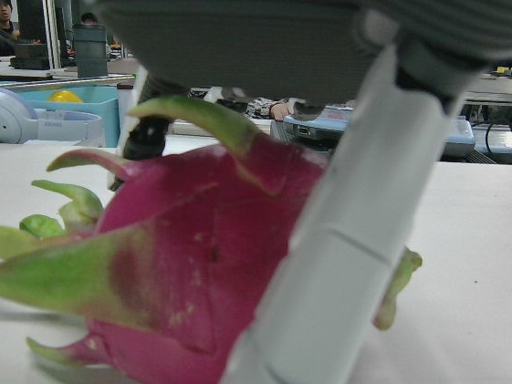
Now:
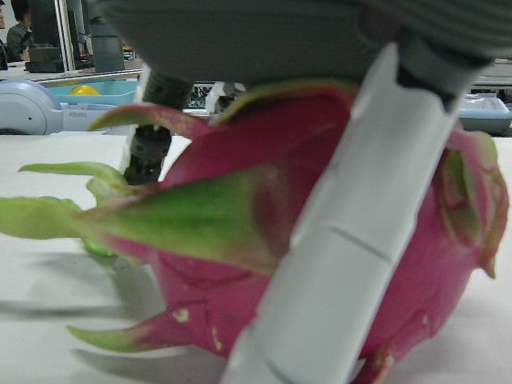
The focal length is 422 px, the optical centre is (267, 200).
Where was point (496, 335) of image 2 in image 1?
[409, 367]
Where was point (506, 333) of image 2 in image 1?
[418, 365]
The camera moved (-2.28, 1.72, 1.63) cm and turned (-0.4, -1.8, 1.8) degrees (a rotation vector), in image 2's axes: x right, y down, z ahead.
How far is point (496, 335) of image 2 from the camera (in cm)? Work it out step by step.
In image 1: (409, 367)
Lens distortion: small
Without the rotation = (409, 367) rotated by (0.4, 1.8, -1.8) degrees = (429, 361)
Parallax in x = 429 - 496 = -67 px
Pixels from centre = 429 - 267 = 162 px
Depth = (focal length · move right - pixels from centre · move ahead) / parallax = (422 · (-2.28) - 162 · 1.63) / (-67) = (-962.16 - 264.06) / (-67) = -1226.22 / (-67) = 18.3 cm
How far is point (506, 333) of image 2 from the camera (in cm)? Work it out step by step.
In image 1: (418, 365)
Lens distortion: small
Without the rotation = (418, 365) rotated by (0.4, 1.8, -1.8) degrees = (438, 359)
Parallax in x = 438 - 506 = -68 px
Pixels from centre = 438 - 267 = 171 px
Depth = (focal length · move right - pixels from centre · move ahead) / parallax = (422 · (-2.28) - 171 · 1.63) / (-68) = (-962.16 - 278.73) / (-68) = -1240.89 / (-68) = 18.2 cm
